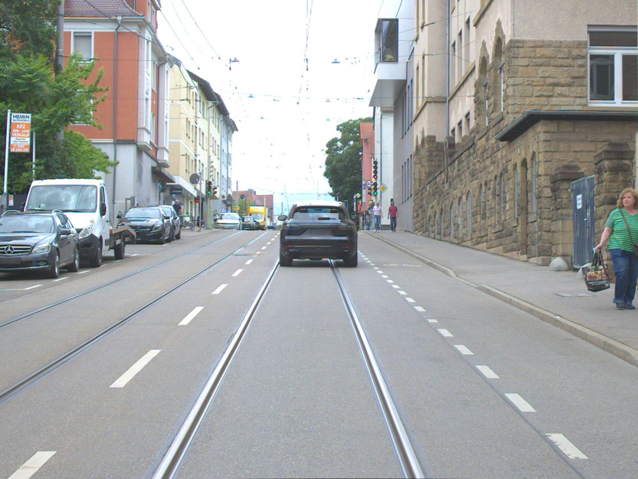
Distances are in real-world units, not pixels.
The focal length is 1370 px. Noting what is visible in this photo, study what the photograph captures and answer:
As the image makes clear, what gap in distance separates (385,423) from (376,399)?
1033mm

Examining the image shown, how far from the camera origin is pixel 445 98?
64565mm

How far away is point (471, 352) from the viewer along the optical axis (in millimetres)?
14785

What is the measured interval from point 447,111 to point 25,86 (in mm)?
22761

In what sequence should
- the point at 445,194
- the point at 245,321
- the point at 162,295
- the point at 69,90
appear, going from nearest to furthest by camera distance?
the point at 245,321, the point at 162,295, the point at 69,90, the point at 445,194

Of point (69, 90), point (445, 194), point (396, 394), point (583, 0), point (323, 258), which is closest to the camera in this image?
point (396, 394)

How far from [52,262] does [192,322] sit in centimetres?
1160

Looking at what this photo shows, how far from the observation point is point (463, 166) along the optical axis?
53.9 metres

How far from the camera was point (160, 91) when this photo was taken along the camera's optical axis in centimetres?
7576

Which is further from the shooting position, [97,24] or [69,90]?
[97,24]

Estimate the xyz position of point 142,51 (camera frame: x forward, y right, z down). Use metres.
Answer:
(73.36, -9.47, -10.00)

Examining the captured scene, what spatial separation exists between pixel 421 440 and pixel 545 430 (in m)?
1.05

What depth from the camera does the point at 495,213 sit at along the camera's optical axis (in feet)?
143

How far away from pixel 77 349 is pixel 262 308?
6.20 metres

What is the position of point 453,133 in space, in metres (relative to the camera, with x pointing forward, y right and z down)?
(64.54, 6.37, -4.98)

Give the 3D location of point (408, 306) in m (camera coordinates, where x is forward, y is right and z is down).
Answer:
(21.26, 1.40, 1.04)

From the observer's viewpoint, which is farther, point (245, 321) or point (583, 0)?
point (583, 0)

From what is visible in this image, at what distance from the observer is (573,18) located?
3823 centimetres

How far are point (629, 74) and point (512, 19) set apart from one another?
3.88 meters

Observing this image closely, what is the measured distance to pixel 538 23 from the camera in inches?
1505

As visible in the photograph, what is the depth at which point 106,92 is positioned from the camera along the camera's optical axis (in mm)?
59400

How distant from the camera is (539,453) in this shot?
29.0ft

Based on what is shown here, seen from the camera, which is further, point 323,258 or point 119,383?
point 323,258
